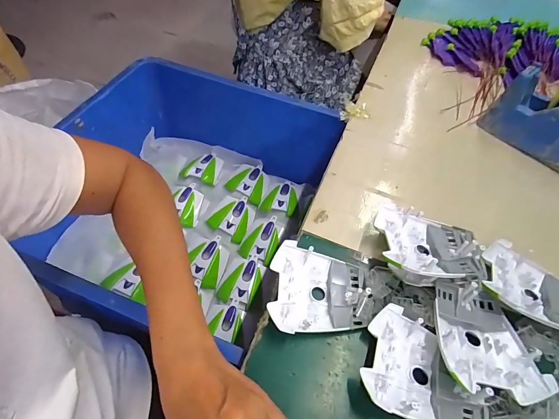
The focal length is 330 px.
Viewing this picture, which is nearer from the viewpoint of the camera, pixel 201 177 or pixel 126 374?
pixel 126 374

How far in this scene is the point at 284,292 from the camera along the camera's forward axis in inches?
14.40

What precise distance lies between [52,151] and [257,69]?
21.79 inches

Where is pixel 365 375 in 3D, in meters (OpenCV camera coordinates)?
(0.079, 0.155, 0.311)

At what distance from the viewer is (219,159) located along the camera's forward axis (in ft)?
2.66

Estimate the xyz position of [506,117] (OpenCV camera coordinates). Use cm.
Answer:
(34.8, -14.2, 52.2)

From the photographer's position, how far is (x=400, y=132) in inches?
21.35

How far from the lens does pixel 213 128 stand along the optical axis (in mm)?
773

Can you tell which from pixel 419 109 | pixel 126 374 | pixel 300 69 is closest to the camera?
pixel 126 374

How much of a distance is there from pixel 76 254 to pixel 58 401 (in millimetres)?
389

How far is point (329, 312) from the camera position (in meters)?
0.36

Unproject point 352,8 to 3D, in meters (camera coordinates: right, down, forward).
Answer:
(0.132, -0.369, 0.609)

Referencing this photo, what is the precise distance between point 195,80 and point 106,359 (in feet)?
1.79

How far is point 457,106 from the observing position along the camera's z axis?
1.925 feet

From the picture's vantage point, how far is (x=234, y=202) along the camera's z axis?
2.387 ft

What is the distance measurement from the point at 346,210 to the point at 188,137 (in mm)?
515

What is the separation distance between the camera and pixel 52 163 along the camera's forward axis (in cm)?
26.0

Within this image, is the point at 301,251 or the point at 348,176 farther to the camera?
the point at 348,176

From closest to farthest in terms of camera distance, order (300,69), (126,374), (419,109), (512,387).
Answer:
(512,387) < (126,374) < (419,109) < (300,69)

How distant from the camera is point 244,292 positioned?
0.62 m

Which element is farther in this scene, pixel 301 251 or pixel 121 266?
pixel 121 266

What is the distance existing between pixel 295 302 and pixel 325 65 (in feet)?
1.90

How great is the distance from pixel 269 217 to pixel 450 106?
405 mm
